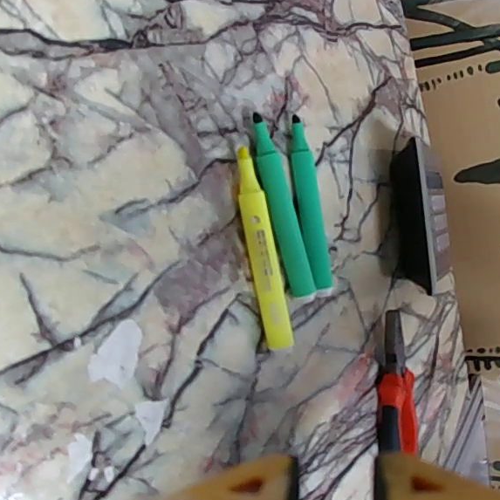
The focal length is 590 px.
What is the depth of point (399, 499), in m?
0.072
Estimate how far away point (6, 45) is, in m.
0.201
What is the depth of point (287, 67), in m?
0.403
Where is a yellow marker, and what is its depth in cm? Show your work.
Position in the image: (252, 201)
Edges: (240, 147), (282, 348)
Span in pixels = √((282 - 240)² + (348 - 147)²) = 205 px
Real span ≈ 11.9 cm
Distance = focal length · real span / span in pixels = 590 · 11.9 / 205 = 34.2 cm
